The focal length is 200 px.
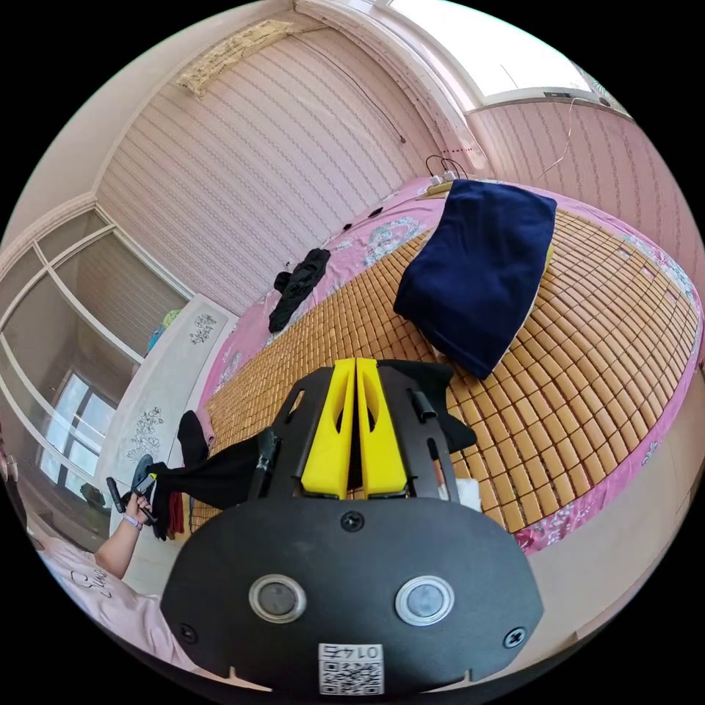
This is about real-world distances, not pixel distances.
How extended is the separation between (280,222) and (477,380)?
5.926ft

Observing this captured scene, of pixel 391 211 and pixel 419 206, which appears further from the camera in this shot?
pixel 391 211

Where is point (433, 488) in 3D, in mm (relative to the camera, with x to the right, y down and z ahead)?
(25, 40, 53)

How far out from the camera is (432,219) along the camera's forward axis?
0.668 meters

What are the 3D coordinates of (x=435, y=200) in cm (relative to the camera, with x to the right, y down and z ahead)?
(40.1, -77.2, 77.1)

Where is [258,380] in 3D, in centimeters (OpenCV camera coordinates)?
(-38.6, 8.4, 79.1)

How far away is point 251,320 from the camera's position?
4.930 feet

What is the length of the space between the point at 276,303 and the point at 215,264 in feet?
3.142

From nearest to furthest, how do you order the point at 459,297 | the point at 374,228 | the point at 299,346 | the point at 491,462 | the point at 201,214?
the point at 491,462
the point at 459,297
the point at 299,346
the point at 374,228
the point at 201,214

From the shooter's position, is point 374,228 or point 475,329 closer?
point 475,329

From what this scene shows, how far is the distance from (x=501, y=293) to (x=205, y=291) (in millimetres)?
2347

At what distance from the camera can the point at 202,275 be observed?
1600 mm

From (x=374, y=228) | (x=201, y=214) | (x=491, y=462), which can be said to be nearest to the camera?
(x=491, y=462)

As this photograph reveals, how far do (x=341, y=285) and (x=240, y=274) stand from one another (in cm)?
142.4

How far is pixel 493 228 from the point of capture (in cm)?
24.2

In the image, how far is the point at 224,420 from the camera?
0.819 m

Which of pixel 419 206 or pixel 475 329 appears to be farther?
pixel 419 206

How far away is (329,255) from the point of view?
1.143 metres

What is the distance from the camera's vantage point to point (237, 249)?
1510mm

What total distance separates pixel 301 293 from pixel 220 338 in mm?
1189

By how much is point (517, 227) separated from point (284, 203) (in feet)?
5.630

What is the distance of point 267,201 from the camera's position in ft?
4.196

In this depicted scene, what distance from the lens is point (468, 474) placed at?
22.1cm
